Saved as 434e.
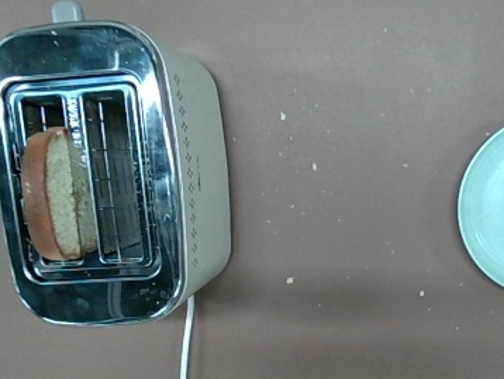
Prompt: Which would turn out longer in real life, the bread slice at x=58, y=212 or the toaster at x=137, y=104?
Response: toaster

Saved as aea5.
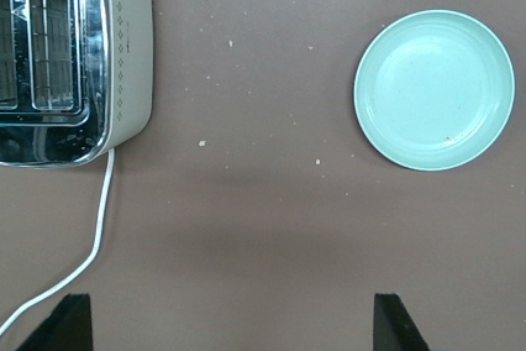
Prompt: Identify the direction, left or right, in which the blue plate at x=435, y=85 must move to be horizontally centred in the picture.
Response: left

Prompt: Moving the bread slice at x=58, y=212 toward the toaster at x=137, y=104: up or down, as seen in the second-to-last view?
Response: up

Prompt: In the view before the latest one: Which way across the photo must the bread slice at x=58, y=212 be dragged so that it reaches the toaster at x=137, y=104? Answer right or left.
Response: right

